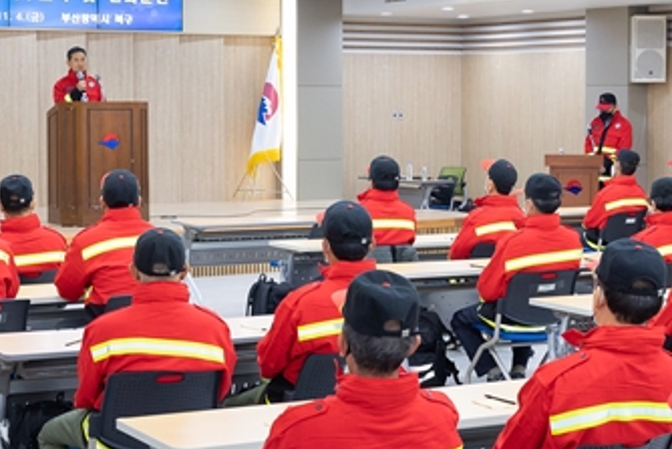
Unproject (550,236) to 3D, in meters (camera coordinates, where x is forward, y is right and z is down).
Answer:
(8.00, 1.19, 0.07)

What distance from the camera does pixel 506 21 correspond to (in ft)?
70.4

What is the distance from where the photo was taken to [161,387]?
4962mm

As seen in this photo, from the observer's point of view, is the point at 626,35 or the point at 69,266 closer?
the point at 69,266

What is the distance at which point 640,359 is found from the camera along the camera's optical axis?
156 inches

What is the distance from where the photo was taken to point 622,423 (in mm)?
3955

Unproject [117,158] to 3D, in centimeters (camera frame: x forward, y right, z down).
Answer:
(1422, -211, -64)

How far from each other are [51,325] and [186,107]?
10.3 metres

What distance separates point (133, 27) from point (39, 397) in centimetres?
1111

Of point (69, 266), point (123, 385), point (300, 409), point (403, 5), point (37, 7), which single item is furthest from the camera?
point (403, 5)

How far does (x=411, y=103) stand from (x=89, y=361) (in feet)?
57.4

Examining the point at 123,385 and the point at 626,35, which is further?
the point at 626,35

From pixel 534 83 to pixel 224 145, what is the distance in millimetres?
5513

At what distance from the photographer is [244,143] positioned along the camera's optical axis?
17751 mm

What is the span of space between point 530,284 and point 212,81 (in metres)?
10.1

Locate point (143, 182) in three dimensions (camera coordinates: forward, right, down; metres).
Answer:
(14.70, -1.92, -0.42)

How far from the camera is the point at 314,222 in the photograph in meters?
12.7

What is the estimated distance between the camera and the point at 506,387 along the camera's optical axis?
507 centimetres

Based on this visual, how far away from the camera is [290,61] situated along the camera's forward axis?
17.4 m

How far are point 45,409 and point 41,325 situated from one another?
4.45 ft

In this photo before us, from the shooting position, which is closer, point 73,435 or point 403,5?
point 73,435

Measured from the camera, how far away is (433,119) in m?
22.3

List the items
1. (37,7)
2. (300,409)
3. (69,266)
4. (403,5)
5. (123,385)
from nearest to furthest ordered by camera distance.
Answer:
1. (300,409)
2. (123,385)
3. (69,266)
4. (37,7)
5. (403,5)
